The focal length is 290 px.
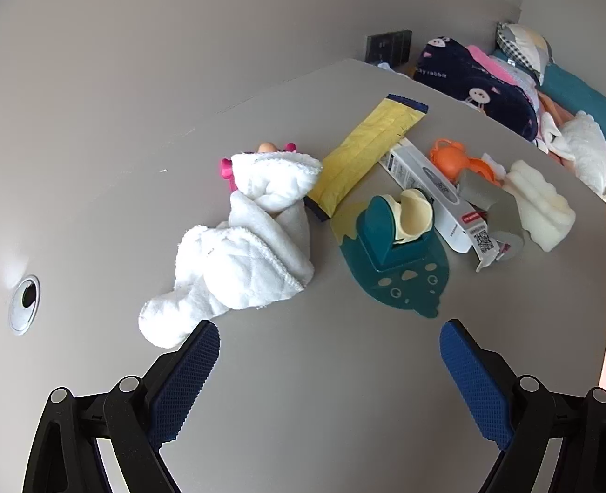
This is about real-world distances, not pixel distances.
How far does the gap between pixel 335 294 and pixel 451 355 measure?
104 millimetres

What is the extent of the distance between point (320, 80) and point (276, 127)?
0.462ft

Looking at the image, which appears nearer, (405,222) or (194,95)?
(405,222)

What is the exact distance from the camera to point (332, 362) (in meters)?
0.164

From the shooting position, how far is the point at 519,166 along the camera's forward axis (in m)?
0.207

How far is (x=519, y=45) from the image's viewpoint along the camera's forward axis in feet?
3.173

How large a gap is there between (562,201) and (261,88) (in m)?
0.375

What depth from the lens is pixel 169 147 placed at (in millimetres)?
290

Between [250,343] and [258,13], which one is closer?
[250,343]

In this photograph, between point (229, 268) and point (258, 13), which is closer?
point (229, 268)

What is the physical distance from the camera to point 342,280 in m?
0.195

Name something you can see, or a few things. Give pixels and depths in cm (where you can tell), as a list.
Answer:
- pink toy (228, 172)
- teal holder (391, 254): 18.8 cm
- white carton (447, 207): 19.6 cm
- orange toy (449, 158): 22.8 cm
- grey table (330, 421): 14.4 cm
- white foam block (542, 205): 18.1 cm

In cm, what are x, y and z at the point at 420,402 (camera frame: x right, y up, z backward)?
(7.0, -9.6, -14.6)

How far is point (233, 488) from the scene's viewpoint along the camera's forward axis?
0.120 meters

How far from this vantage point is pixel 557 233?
0.588 ft

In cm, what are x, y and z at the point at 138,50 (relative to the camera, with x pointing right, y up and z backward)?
(-16.4, 18.6, -19.3)

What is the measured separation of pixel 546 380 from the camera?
5.47 inches

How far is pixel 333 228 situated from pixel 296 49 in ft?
0.960
